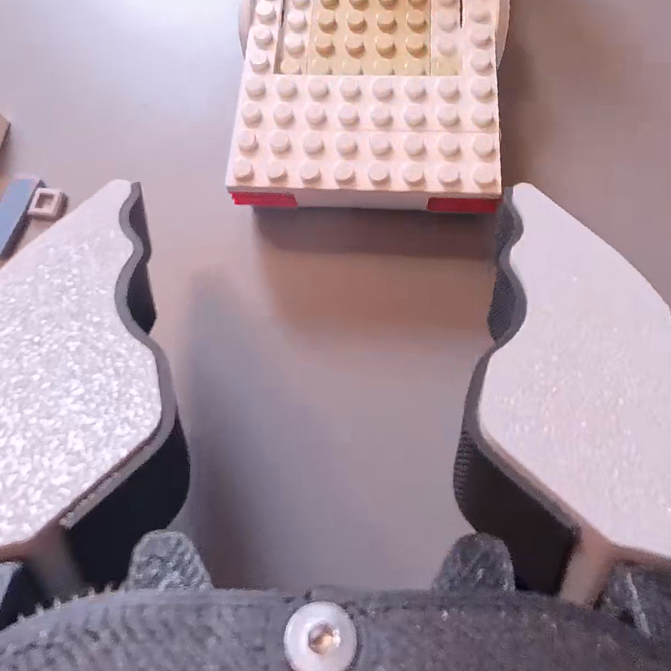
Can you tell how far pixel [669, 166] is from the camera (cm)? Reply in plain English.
Close to 15.7 cm.
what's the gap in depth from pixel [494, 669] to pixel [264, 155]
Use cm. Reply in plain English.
8.7 cm, approximately.
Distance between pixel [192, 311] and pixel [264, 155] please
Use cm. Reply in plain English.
About 4.5 cm.
